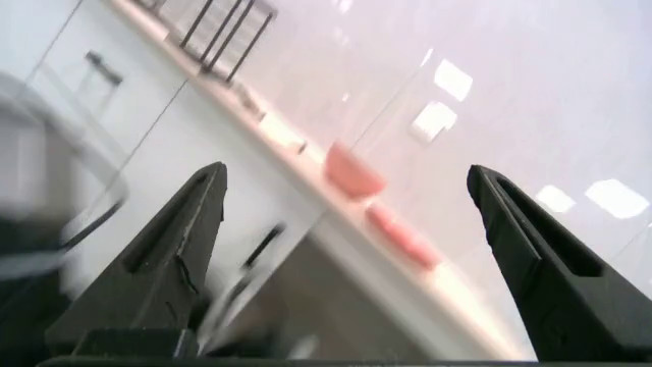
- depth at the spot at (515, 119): 1017 millimetres.
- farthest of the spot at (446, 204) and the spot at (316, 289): The spot at (446, 204).
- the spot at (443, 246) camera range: 1057 millimetres.
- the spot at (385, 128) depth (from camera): 1141 millimetres.
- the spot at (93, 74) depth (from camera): 757 millimetres.
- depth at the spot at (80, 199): 735 millimetres.
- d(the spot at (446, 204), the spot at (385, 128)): 322 millimetres.
